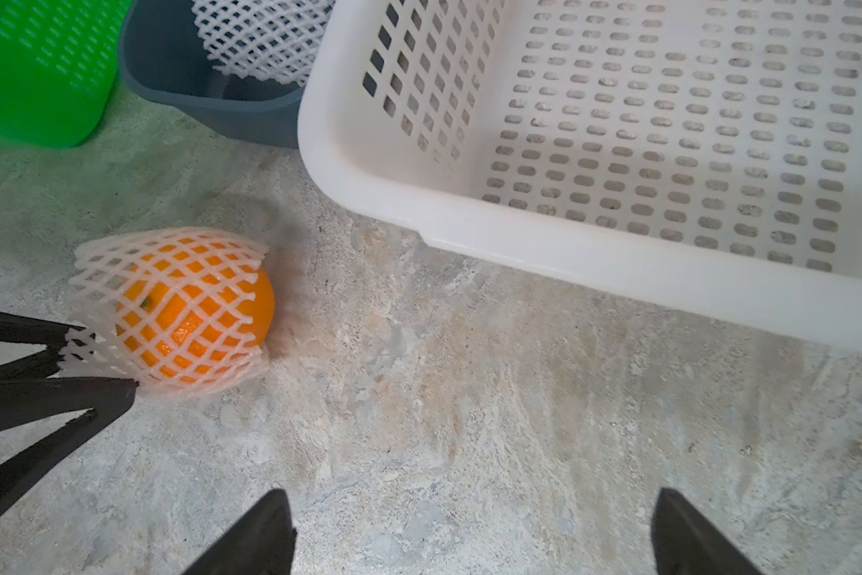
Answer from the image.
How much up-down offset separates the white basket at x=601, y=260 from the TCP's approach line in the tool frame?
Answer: 32mm up.
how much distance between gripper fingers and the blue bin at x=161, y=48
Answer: 317mm.
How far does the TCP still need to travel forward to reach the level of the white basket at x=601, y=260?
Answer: 49mm.
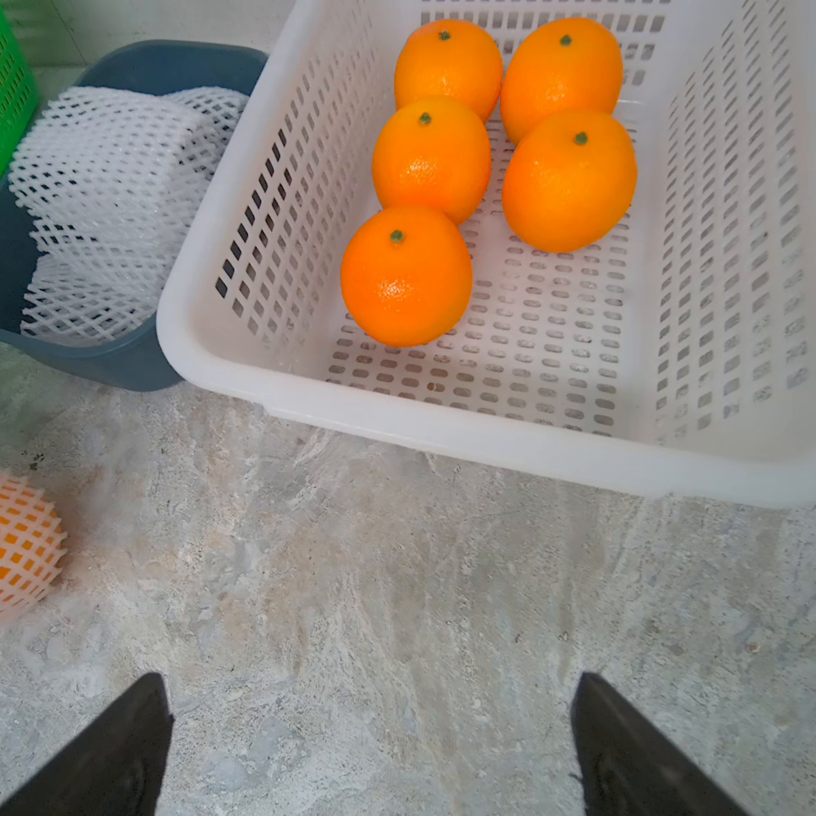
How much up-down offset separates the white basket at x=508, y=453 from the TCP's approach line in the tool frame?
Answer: 10mm up.
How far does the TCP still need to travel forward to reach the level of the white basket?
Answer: 78mm.
